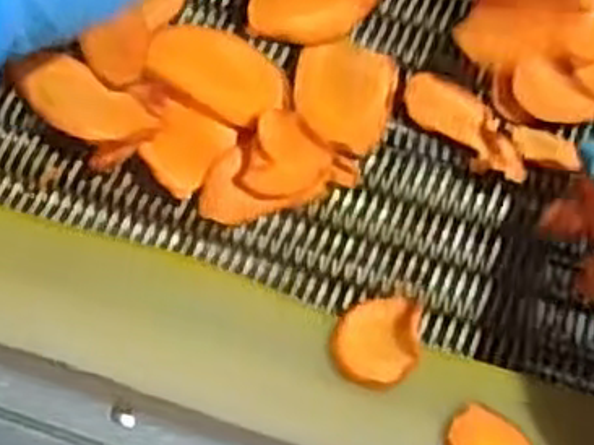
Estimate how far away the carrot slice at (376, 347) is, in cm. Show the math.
Opposite edges: (377, 297), (377, 389)
Actual span ≈ 3.3 cm
Apparent span = 389 - 297 = 92 px
Focal length ≈ 1070 px
Depth = focal length · actual span / apparent span = 1070 · 3.3 / 92 = 38.4 cm
